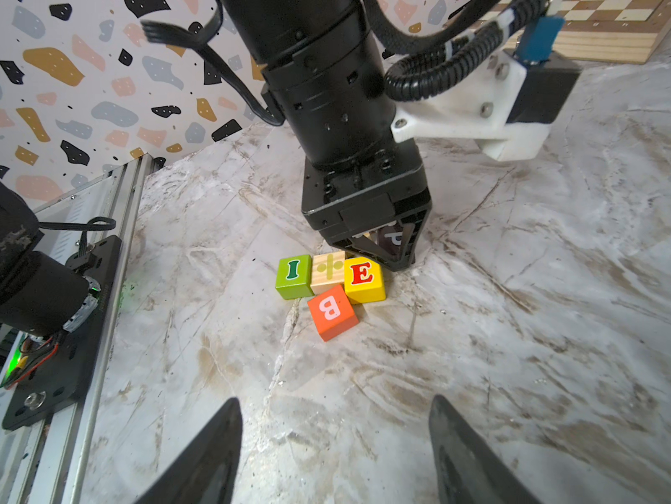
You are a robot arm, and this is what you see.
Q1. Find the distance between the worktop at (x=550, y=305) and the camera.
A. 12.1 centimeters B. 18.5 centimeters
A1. B

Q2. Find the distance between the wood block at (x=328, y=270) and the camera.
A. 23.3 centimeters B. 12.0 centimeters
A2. A

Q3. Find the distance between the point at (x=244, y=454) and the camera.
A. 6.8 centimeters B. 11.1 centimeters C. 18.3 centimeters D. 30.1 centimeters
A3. C

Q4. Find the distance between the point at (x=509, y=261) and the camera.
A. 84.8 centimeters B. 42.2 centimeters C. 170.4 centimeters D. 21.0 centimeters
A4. D

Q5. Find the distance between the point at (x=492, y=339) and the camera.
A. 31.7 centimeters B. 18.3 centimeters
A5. B

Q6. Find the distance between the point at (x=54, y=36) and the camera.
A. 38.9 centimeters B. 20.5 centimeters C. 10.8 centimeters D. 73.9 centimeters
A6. A

